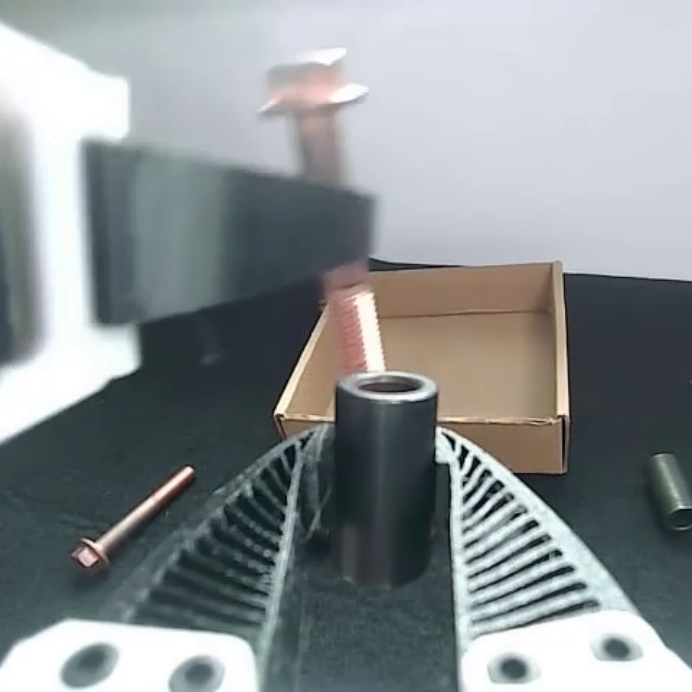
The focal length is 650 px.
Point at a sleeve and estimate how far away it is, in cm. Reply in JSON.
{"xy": [382, 505], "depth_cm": 11.7}
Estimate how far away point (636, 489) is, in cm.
33.8
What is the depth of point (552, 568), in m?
0.091
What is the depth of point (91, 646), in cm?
7.6
